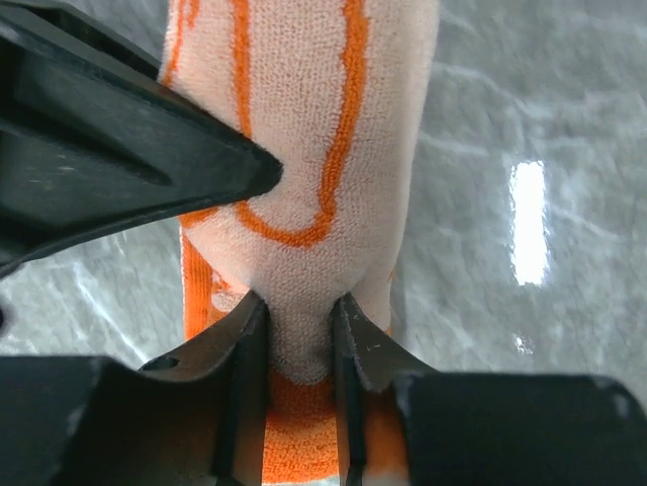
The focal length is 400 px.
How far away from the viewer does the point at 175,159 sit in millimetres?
112

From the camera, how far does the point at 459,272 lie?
0.588 ft

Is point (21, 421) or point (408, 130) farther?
point (408, 130)

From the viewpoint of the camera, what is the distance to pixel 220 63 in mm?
109

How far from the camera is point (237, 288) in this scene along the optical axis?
138 millimetres

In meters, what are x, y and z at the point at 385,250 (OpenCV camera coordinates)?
(0.021, 0.002, 0.132)

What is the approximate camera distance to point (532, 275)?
0.172 meters

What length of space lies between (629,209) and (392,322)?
10.9 cm

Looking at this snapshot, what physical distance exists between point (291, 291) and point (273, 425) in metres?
0.046

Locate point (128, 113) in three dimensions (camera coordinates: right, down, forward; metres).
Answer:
(-0.051, -0.035, 0.104)

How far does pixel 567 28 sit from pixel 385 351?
0.143 metres

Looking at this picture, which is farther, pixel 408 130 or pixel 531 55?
pixel 531 55

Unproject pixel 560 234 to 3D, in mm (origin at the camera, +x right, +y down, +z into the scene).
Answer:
(100, -5, 165)

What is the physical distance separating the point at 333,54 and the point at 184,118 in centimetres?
4.4

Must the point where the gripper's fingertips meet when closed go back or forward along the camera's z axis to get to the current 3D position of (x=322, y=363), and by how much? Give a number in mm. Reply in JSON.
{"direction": "back", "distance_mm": 21}

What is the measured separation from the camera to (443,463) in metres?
0.030

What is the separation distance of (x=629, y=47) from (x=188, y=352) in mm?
179

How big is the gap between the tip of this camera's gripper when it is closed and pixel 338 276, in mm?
28

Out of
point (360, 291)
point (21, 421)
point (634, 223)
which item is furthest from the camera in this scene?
point (634, 223)

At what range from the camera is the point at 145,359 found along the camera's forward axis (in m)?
0.239

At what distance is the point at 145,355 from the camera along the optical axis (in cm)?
23.8

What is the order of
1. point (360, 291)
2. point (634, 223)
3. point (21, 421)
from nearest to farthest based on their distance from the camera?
point (21, 421) < point (360, 291) < point (634, 223)

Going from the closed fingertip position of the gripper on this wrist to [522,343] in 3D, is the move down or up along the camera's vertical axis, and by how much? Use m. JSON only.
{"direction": "down", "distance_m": 0.027}

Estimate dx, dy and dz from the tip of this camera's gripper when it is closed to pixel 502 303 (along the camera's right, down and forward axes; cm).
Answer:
(8.8, 0.8, 2.9)

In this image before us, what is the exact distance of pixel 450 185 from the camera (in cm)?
17.0

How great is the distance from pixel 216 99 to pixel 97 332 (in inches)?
7.67
